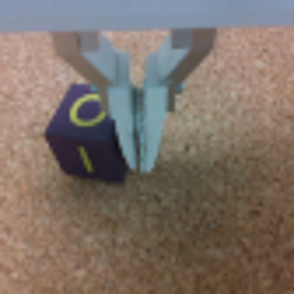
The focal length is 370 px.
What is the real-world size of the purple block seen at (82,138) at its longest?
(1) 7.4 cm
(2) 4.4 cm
2
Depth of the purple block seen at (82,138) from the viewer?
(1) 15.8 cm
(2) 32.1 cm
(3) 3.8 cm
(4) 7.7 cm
1
